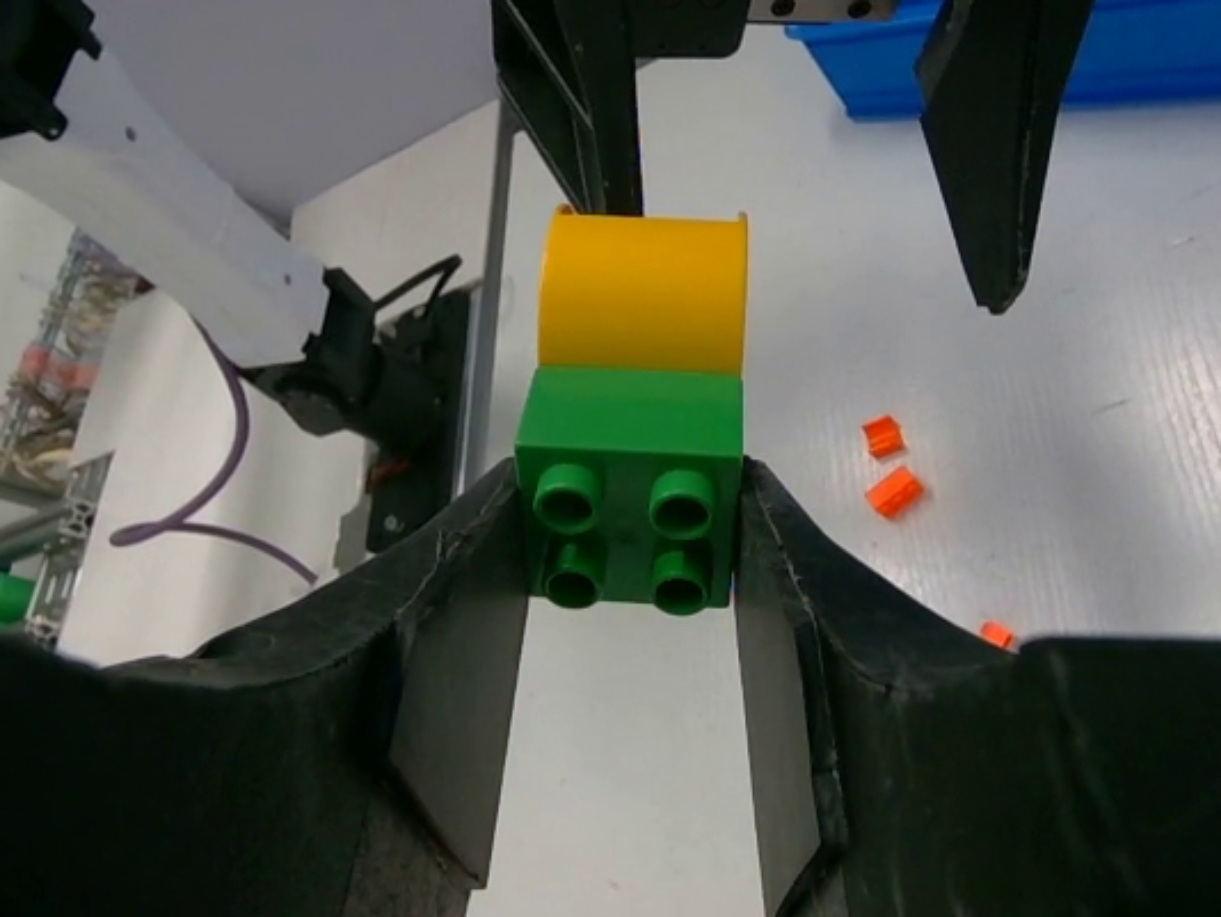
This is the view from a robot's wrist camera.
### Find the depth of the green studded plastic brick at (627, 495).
0.126 m.

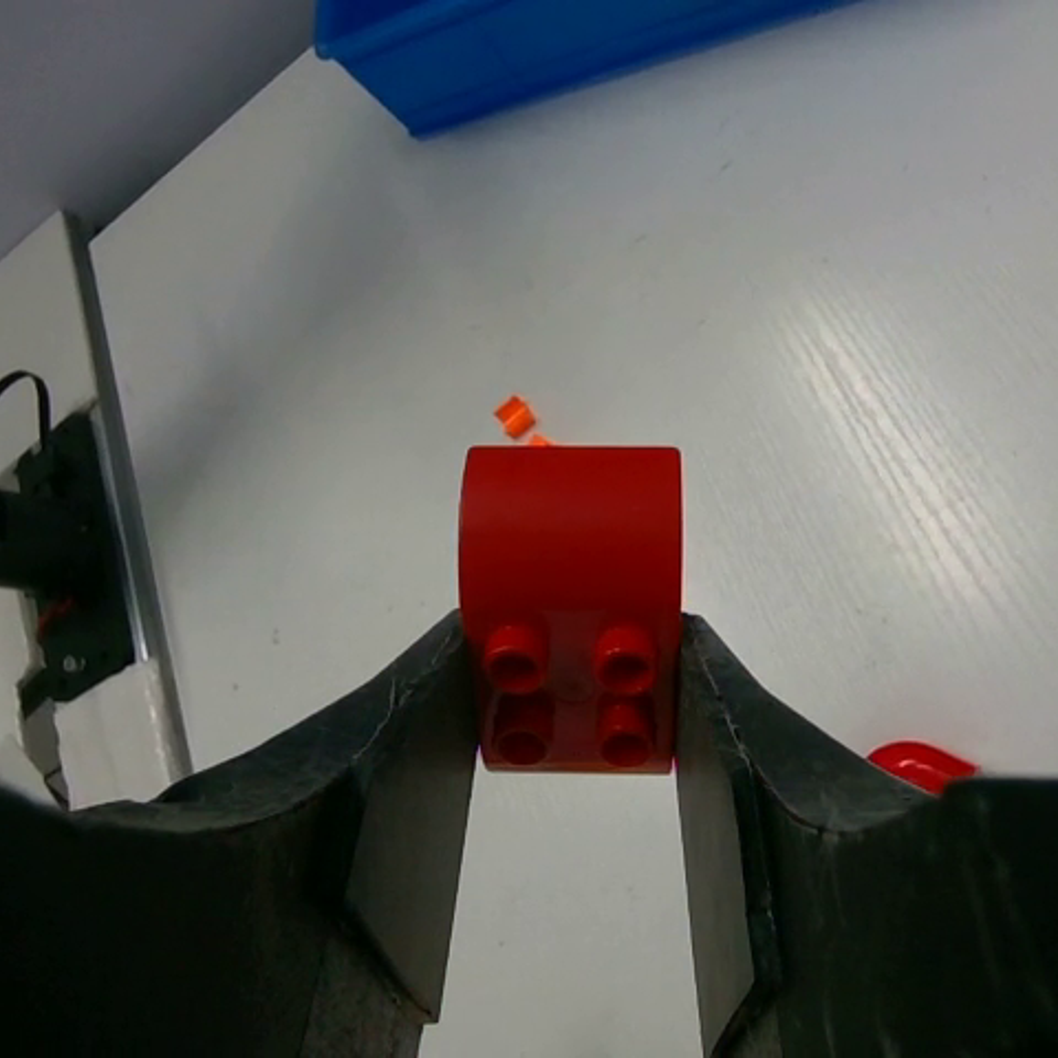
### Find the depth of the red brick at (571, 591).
0.122 m.

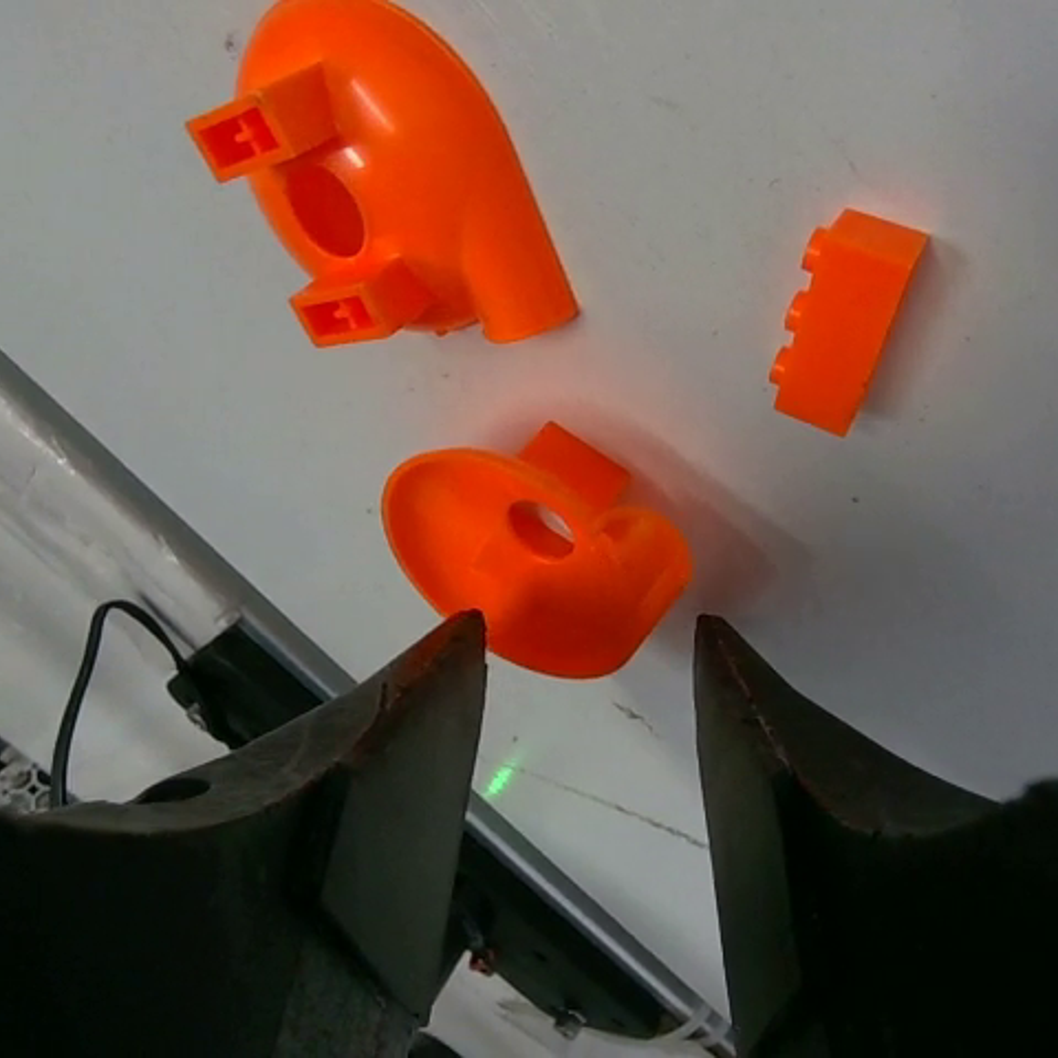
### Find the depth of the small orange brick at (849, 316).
0.095 m.

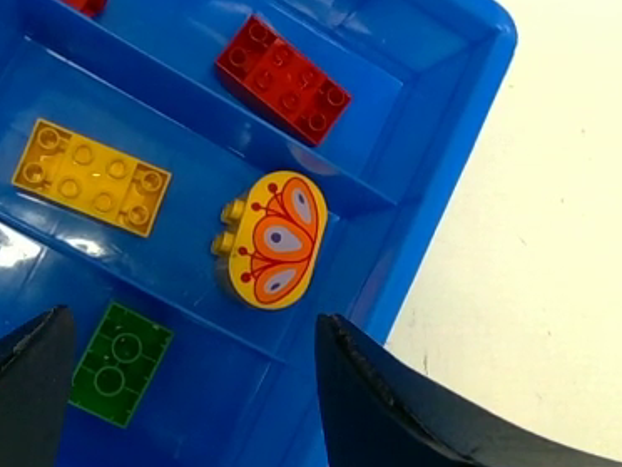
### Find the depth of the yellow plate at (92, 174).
0.289 m.

